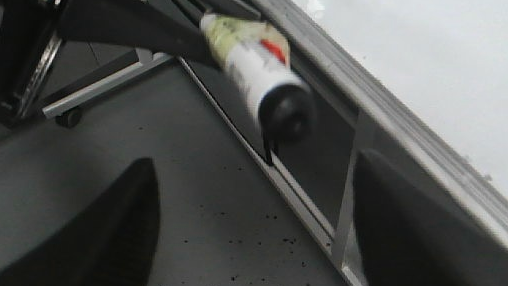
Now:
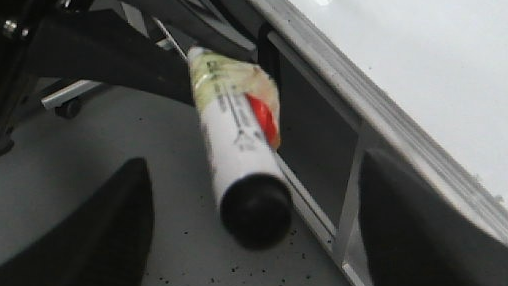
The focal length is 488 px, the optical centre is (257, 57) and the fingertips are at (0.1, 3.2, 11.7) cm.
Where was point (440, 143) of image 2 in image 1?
[431, 127]
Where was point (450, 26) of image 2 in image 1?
[440, 15]
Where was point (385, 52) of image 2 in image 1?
[378, 42]
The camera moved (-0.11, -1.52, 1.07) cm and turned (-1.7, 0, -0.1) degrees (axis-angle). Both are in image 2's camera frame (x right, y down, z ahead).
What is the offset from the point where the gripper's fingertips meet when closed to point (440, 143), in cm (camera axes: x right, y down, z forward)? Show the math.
Same point in image 1: (431, 127)
Lens distortion: small
Corrected for the turn = (431, 127) rotated by (1.7, 0, 0.1) degrees = (430, 113)
Parallax in y = 113 - 143 = -30 px
Pixels from centre = 113 - 57 = 56 px
Depth = (focal length · move down - pixels from centre · move ahead) / parallax = (488 · (-1.52) - 56 · 1.07) / (-30) = (-741.76 - 59.92) / (-30) = -801.68 / (-30) = 26.7 cm
Right of the camera = (x - centre x) · depth / focal length = (440 - 257) · 26.7 / 488 = 10.0 cm
Down from the camera = (y - centre y) · depth / focal length = (143 - 57) · 26.7 / 488 = 4.7 cm
From the fingertips = (right, down, depth) - fingertips = (10.0, 4.7, 26.7) - (0.1, 3.2, 11.7) = (9.9, 1.5, 15.0) cm
Between the fingers? no
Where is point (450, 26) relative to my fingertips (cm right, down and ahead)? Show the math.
Same point in image 1: (440, 15)
Lens distortion: small
Corrected for the turn = (440, 15) rotated by (1.7, 0, 0.1) degrees = (441, 1)
Parallax in y = 1 - 26 = -25 px
Pixels from centre = 1 - 57 = -56 px
Depth = (focal length · move down - pixels from centre · move ahead) / parallax = (488 · (-1.52) - (-56) · 1.07) / (-25) = (-741.76 - (-59.92)) / (-25) = -681.84 / (-25) = 27.3 cm
Right of the camera = (x - centre x) · depth / focal length = (450 - 257) · 27.3 / 488 = 10.8 cm
Down from the camera = (y - centre y) · depth / focal length = (26 - 57) · 27.3 / 488 = -1.7 cm
From the fingertips = (right, down, depth) - fingertips = (10.8, -1.7, 27.3) - (0.1, 3.2, 11.7) = (10.7, -4.9, 15.6) cm
Between the fingers? no
